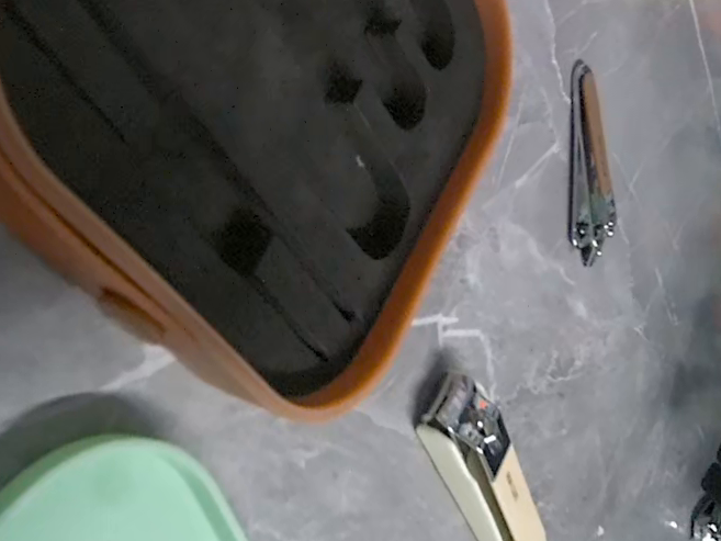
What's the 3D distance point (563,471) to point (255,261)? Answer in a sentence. Between point (563,471) and point (255,261), the distance is 18.0 cm.
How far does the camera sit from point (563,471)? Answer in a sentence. The camera is separated from point (563,471) by 26.8 cm.
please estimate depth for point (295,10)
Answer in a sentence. The camera sees point (295,10) at a depth of 12.8 cm.
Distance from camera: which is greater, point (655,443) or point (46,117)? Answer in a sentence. Depth comparison of point (655,443) and point (46,117): the farther is point (655,443).
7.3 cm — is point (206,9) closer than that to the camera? No.
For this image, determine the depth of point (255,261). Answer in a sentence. The distance between the lens and point (255,261) is 12.7 cm.
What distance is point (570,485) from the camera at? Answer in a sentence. Relative to the camera, point (570,485) sits at a depth of 27.4 cm.
